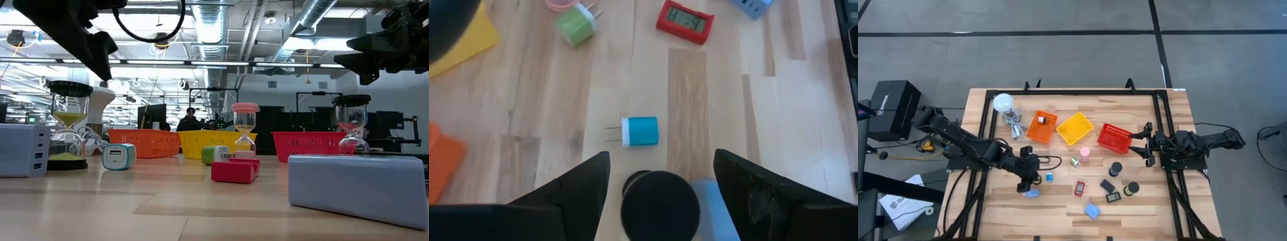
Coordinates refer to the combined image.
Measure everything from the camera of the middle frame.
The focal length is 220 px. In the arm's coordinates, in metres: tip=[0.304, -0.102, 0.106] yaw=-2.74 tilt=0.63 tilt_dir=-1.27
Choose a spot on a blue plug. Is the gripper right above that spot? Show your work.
Blue plug: at (640, 131)
Where the gripper would land: (647, 173)
Gap right in the picture: about -0.008 m
Gap up in the picture: about 0.036 m
Picture right, in the arm's axes = (cos(yaw), sin(yaw)) = (cos(-2.74), sin(-2.74)) = (-0.920, -0.391)
Picture up, in the arm's axes = (-sin(yaw), cos(yaw)) = (0.391, -0.920)
Move = gap right * picture right + gap up * picture up = -0.008 * (-0.920, -0.391) + 0.036 * (0.391, -0.920) = (0.021, -0.030) m
Target = tip + move = (0.304, -0.102) + (0.021, -0.030) = (0.325, -0.132) m
Length of the move = sqrt(0.021^2 + (-0.030)^2) = 0.037 m
Lined up (within 0.02 m)? 0.037 >= 0.02, so no
